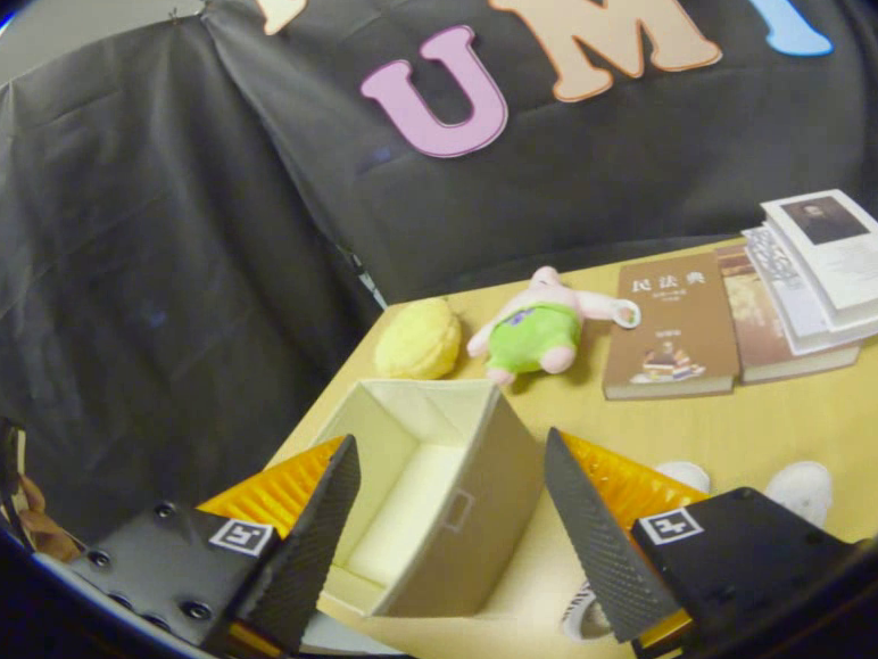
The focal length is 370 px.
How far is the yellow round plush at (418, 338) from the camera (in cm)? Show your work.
Actual size: about 14.0 cm
Edges: (380, 338), (460, 338)
Size in pixels = 460 - 380 = 80 px
Depth = focal length * actual size / size in pixels = 370 * 14.0 / 80 = 64.8 cm
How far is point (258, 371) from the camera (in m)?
0.804
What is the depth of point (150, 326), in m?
0.615
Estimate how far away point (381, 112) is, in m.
0.771
